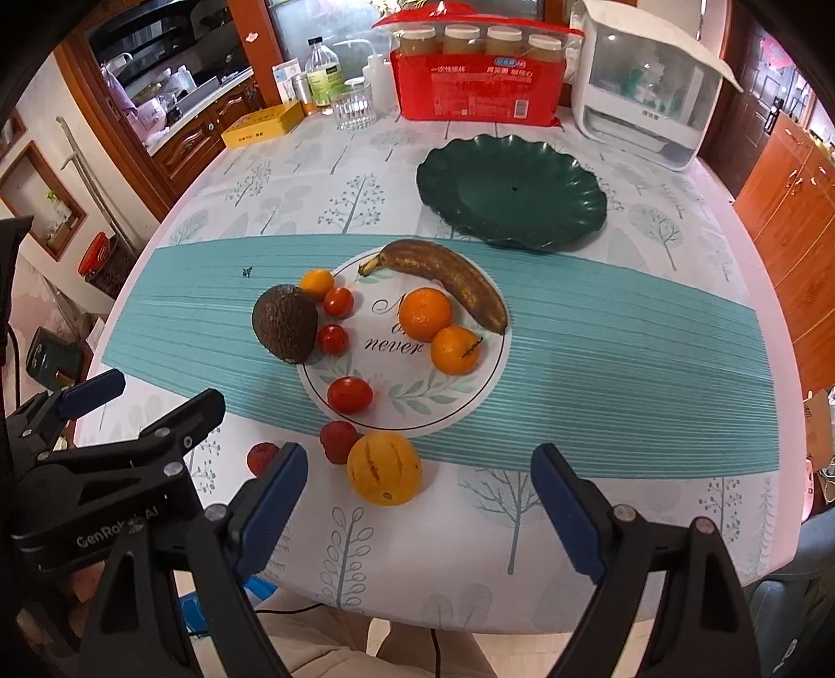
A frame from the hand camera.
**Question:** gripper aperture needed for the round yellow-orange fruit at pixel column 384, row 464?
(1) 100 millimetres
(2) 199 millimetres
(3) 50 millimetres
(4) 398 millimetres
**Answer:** 3

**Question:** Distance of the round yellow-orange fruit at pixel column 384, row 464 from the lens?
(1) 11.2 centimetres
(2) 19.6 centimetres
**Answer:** 2

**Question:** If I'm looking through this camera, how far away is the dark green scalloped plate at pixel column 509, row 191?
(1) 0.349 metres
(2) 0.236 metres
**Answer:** 1

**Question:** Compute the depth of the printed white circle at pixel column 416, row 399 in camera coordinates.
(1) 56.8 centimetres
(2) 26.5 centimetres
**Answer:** 2

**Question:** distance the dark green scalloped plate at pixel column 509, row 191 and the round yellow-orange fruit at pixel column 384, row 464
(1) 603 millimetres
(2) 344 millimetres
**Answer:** 2

